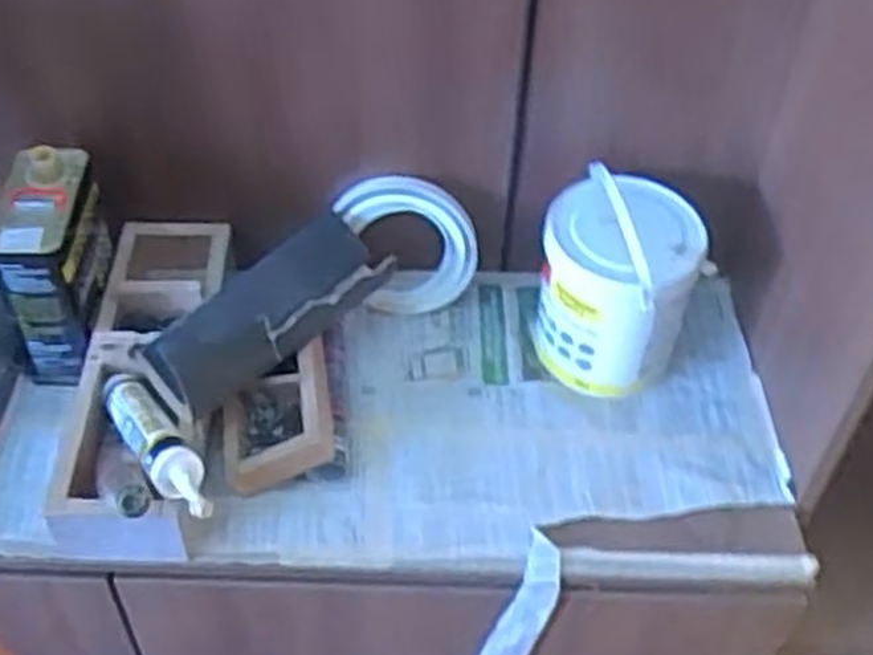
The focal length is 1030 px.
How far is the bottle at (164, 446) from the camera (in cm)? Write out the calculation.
Opposite edges: (115, 373), (208, 517)
True size ~ 17.6 cm
Apparent size = sqrt((208 - 115)**2 + (517 - 373)**2) = 171 px
Depth = focal length * true size / apparent size = 1030 * 17.6 / 171 = 106.0 cm
